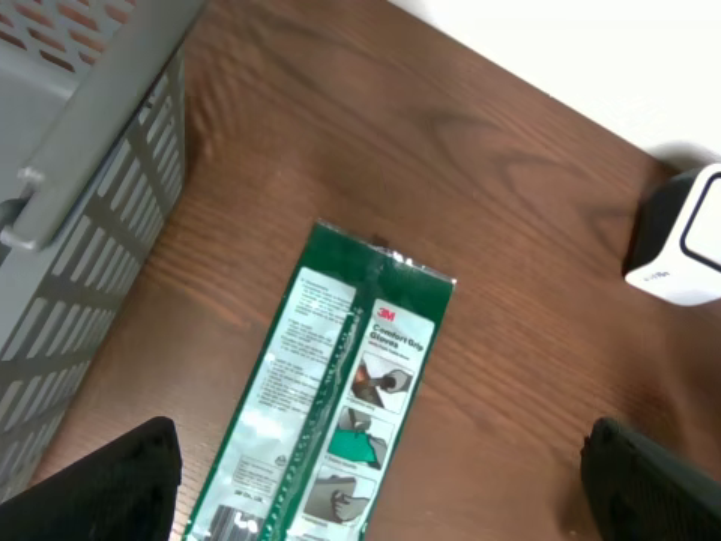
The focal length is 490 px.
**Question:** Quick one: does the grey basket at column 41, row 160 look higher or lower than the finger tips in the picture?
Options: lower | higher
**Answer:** higher

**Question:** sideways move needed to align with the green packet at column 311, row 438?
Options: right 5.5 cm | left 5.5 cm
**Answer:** left 5.5 cm

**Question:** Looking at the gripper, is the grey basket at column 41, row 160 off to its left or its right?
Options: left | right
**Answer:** left

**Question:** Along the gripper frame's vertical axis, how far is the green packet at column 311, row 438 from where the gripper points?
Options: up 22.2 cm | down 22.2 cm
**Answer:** down 22.2 cm

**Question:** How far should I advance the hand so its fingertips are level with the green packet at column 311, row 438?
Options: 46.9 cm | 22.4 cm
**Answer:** 22.4 cm

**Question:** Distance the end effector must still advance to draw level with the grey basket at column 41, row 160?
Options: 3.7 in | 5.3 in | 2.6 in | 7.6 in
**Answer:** 2.6 in

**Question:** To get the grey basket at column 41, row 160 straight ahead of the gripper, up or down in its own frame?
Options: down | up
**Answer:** up

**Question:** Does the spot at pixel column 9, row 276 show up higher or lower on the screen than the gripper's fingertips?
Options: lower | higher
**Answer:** higher

